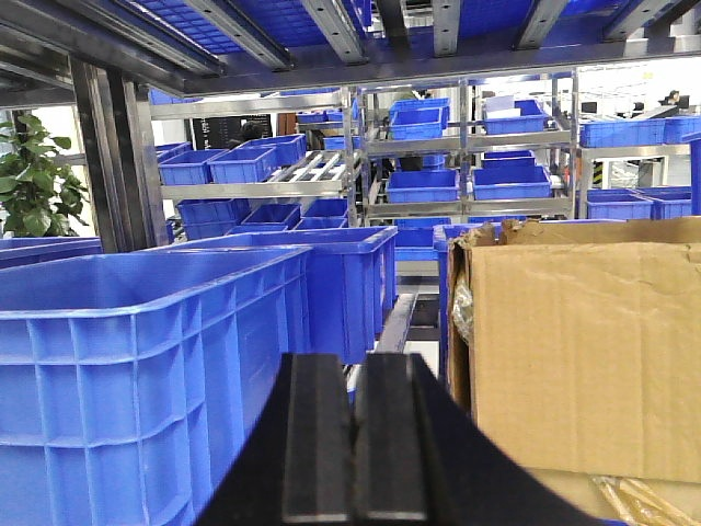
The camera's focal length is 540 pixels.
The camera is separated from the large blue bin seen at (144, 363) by 31 centimetres.
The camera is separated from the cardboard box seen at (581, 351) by 35 centimetres.
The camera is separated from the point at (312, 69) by 96 centimetres.
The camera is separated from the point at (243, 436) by 44 centimetres.
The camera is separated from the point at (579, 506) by 37 centimetres.
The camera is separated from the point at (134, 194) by 95 centimetres.
